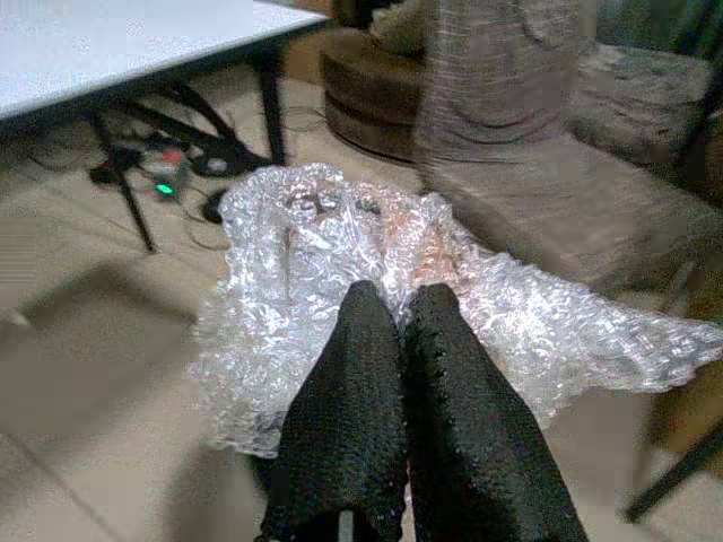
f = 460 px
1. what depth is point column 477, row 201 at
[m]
0.815
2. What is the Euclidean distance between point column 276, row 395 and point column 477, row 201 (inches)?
29.6
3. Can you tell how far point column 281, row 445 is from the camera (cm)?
6.3
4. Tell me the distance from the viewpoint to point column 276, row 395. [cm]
11.3
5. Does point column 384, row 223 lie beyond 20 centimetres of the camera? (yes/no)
no
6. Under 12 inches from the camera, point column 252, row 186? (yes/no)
yes
